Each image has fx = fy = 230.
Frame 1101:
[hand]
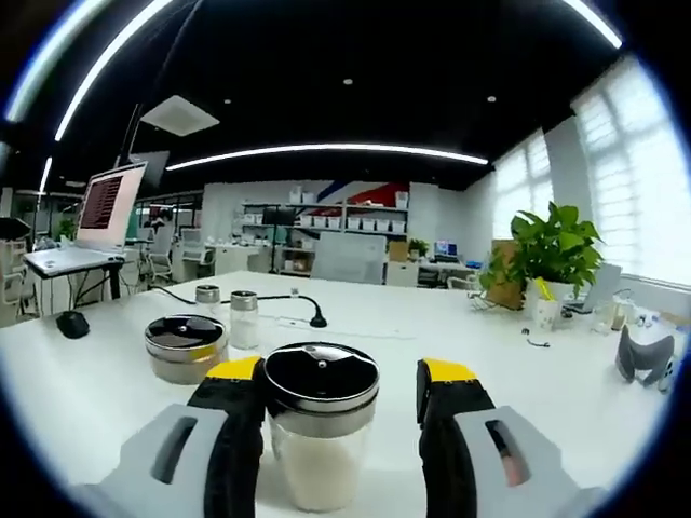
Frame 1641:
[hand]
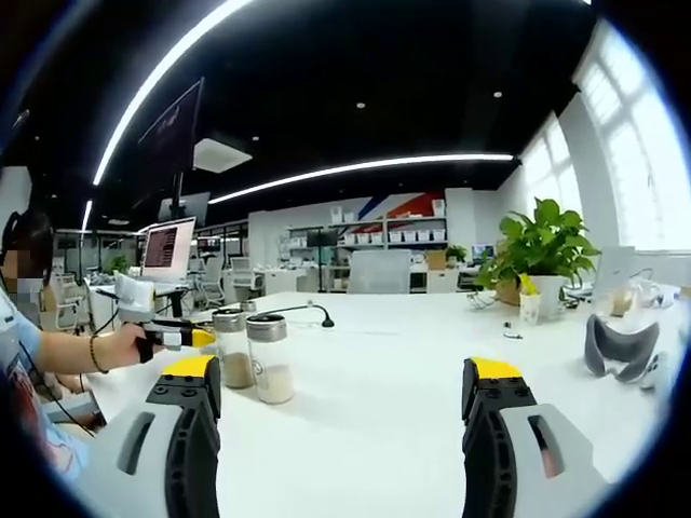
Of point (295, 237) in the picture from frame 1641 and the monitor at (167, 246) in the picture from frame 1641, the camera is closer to the monitor at (167, 246) in the picture from frame 1641.
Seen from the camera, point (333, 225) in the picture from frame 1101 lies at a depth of 5.18m.
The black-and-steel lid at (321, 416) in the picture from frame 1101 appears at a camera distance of 0.08m.
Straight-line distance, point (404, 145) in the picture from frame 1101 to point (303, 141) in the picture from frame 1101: 1.73m.
